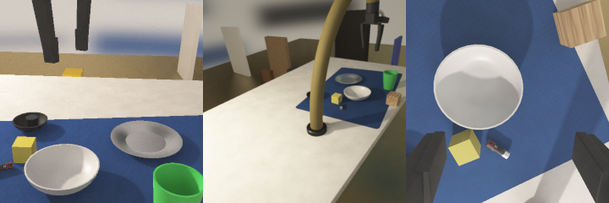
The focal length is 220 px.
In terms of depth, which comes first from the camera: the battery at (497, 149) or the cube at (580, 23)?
cube

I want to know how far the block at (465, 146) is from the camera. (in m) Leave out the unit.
0.382

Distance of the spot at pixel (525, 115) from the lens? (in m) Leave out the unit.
0.415

